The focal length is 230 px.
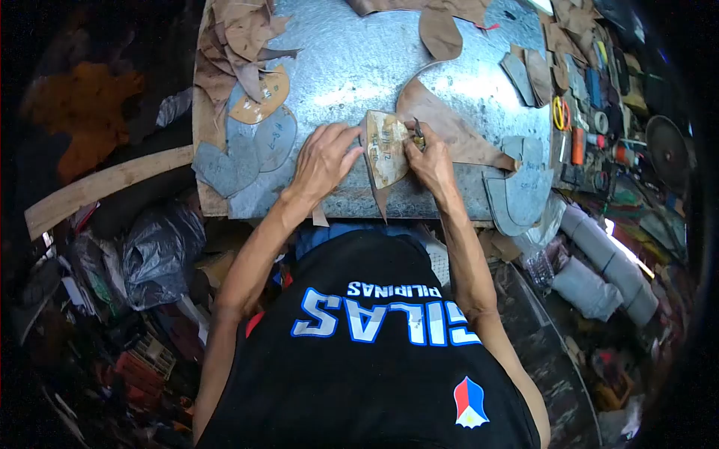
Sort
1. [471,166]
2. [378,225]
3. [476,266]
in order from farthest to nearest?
[378,225], [471,166], [476,266]

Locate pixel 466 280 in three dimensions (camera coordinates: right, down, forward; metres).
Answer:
(0.191, 0.093, 0.347)

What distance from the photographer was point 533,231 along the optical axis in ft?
2.759

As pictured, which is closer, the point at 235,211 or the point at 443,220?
the point at 443,220

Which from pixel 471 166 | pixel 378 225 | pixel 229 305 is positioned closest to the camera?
pixel 229 305

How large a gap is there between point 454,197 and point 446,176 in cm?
3.5

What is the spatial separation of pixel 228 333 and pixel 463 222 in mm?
383

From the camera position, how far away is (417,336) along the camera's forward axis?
9.05 inches

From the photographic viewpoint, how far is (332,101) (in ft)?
1.222

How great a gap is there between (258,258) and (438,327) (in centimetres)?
26.2

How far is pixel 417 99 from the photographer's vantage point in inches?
14.49

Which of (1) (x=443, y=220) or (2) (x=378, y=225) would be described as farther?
(2) (x=378, y=225)

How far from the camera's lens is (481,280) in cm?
33.2

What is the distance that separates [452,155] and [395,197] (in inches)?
5.80

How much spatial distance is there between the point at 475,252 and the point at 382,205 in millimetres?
198

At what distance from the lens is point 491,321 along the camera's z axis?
0.293 m

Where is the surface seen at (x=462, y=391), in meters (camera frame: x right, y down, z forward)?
(0.107, 0.162, 0.161)

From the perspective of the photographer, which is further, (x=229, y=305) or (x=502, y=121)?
(x=502, y=121)

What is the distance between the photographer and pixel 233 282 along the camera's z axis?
0.302m

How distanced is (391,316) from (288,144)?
33.5 centimetres

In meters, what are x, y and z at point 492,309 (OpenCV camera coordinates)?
(0.235, 0.143, 0.317)

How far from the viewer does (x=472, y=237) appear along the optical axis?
340 millimetres

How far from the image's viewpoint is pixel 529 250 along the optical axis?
0.953 m
